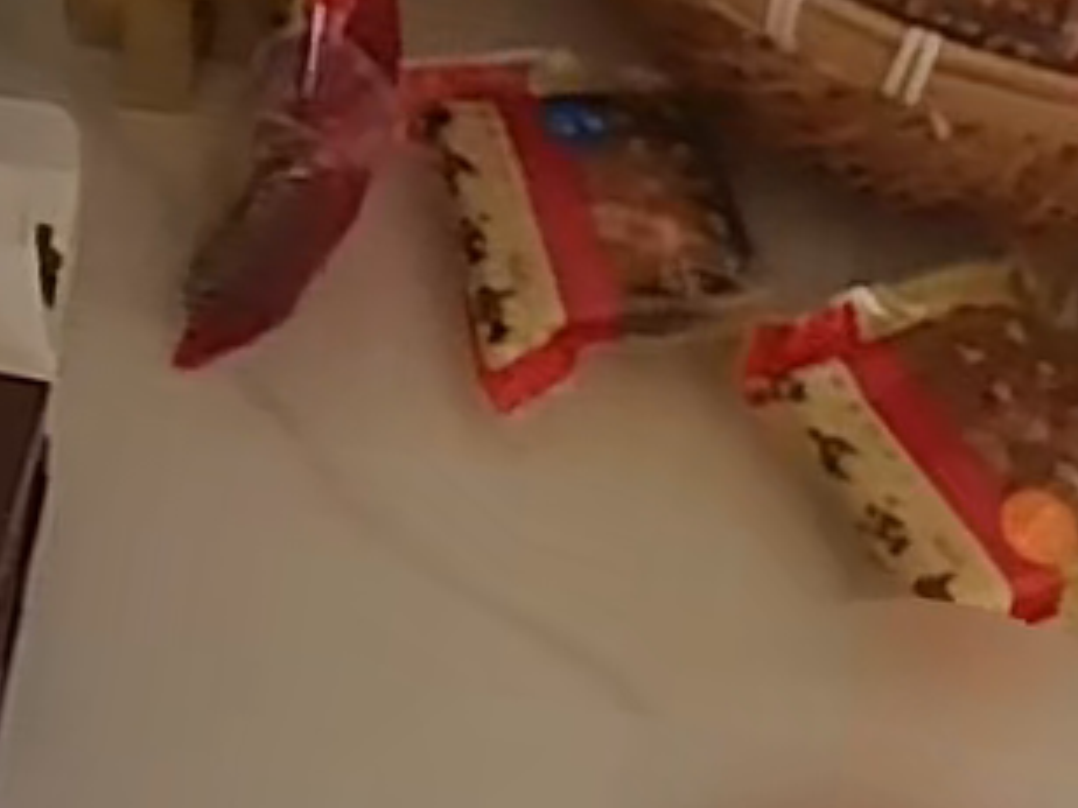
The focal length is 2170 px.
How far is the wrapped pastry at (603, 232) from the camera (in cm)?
59.2
